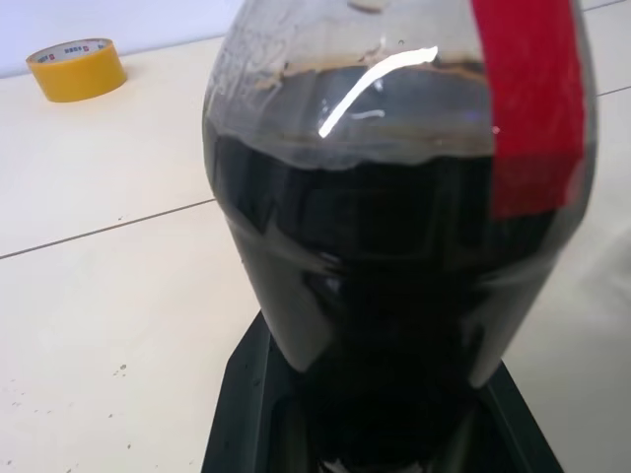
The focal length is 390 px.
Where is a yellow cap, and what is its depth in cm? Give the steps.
Pixel: (73, 71)
Endpoints: (37, 81), (119, 58)
Apparent size = √((119 - 37)² + (81 - 58)²) = 85 px
True size ≈ 8.2 cm
Distance = focal length · true size / apparent size = 390 · 8.2 / 85 = 37.6 cm
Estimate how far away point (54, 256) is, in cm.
21.8
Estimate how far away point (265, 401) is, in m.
0.061
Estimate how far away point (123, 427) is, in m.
0.141
